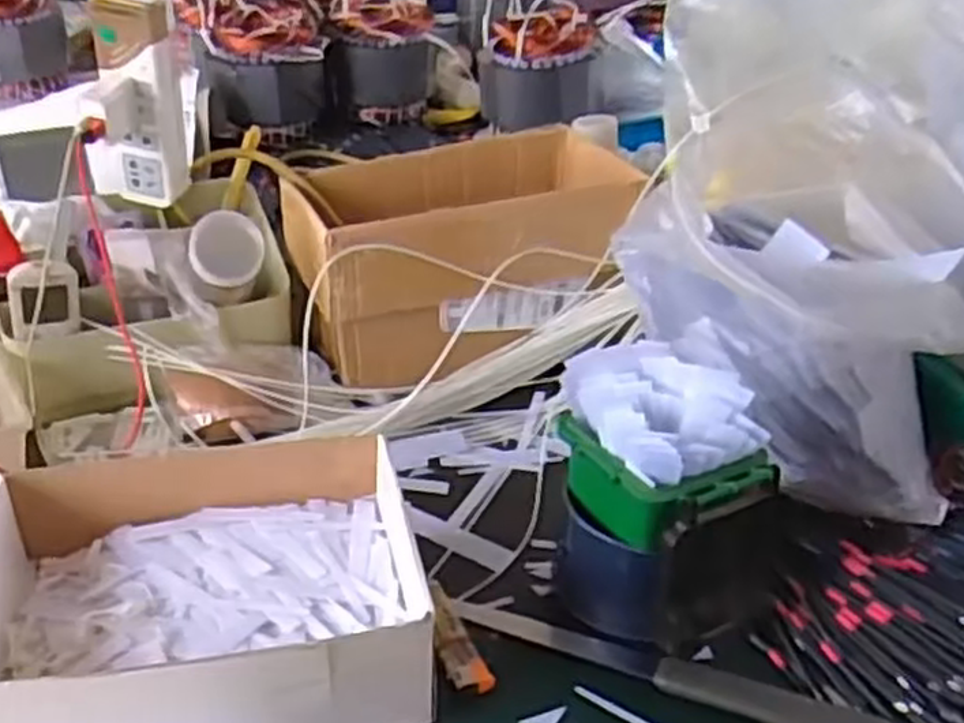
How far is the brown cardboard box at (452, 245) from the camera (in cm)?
82.7
